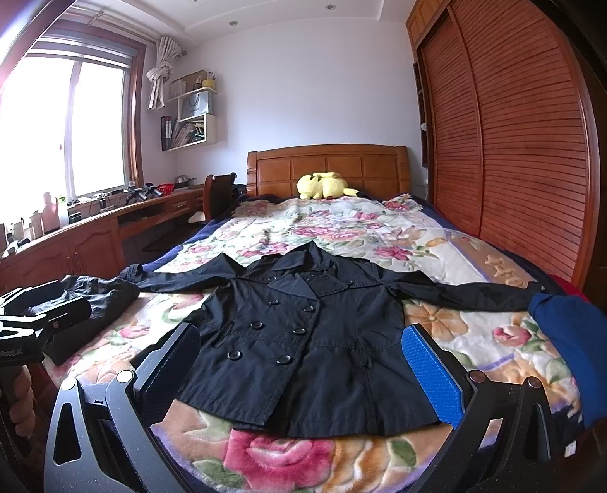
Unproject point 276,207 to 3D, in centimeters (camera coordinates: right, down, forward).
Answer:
(-18.7, -27.4, 174.4)

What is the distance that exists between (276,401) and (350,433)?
3.66 inches

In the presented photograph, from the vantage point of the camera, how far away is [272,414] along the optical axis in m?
0.230

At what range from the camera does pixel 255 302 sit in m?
0.499

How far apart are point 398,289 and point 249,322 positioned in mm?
309

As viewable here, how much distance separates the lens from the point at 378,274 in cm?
58.8

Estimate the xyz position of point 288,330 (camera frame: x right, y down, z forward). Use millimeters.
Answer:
(-24, 141, 400)

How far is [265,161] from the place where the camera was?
6.715 ft

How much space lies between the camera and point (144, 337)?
405mm

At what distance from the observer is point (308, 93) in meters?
1.871

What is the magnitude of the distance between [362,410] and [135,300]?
63.2cm

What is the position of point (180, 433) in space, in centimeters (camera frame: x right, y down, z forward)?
(-14.7, 22.0, 20.2)

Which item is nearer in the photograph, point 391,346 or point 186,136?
point 391,346

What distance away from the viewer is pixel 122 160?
5.163 feet

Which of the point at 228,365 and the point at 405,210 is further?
the point at 405,210

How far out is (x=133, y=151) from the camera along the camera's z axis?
1593 millimetres

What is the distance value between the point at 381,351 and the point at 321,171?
181.0 centimetres

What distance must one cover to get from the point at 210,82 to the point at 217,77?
6.00 inches

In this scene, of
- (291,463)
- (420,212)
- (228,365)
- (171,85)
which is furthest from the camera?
(171,85)

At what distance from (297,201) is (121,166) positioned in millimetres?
1528

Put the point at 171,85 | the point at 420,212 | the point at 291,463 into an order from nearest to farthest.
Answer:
the point at 291,463, the point at 420,212, the point at 171,85

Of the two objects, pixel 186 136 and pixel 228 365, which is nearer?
pixel 228 365

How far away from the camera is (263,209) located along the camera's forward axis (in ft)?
5.716
